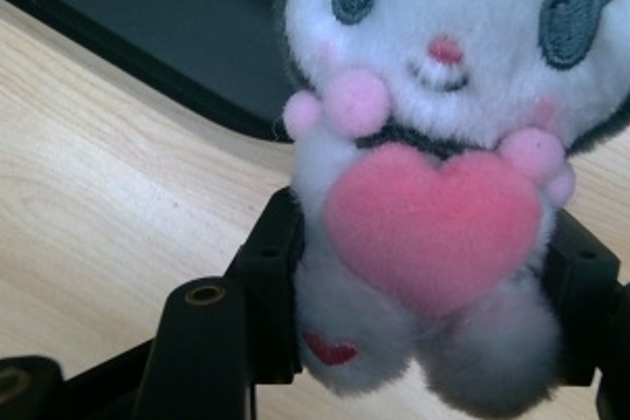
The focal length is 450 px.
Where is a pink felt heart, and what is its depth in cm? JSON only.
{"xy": [434, 226], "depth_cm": 7.4}
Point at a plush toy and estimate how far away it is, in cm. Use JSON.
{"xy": [476, 59], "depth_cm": 7.1}
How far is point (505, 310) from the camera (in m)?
0.08
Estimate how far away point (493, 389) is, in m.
0.08
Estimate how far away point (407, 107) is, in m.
0.07
